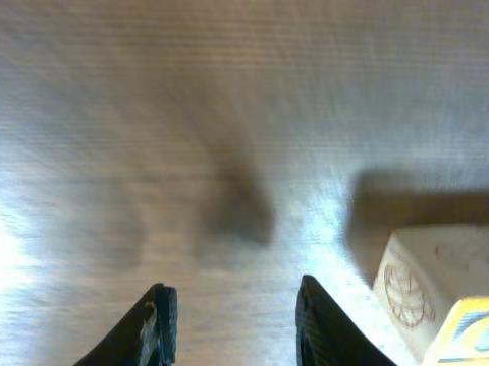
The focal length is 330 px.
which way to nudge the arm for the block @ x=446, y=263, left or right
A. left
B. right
B. right
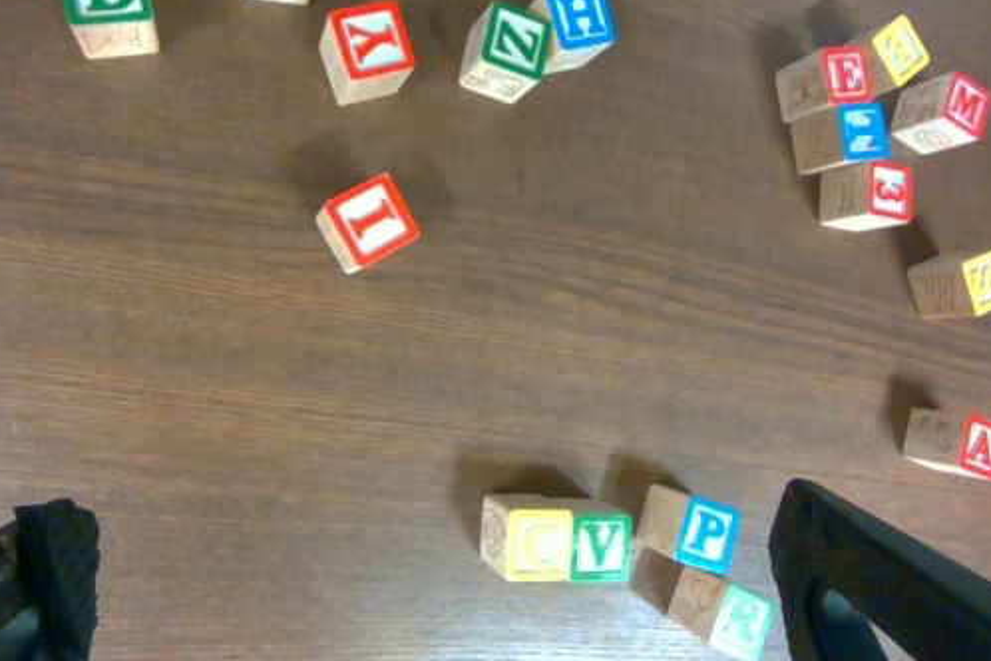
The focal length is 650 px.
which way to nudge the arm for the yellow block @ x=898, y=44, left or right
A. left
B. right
B. right
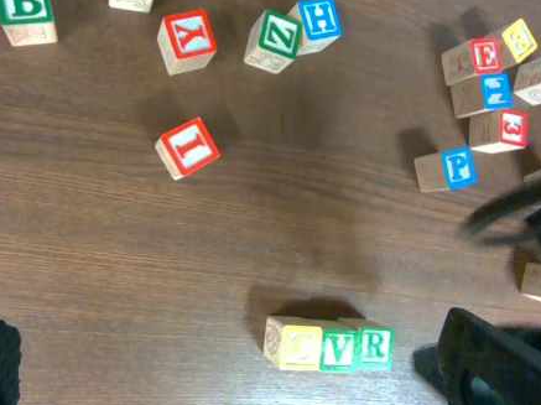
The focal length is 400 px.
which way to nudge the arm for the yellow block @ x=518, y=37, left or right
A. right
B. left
A. right
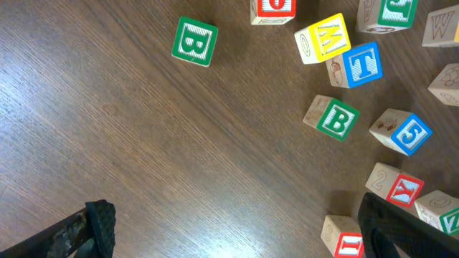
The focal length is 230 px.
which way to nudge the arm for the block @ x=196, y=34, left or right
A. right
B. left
B. left
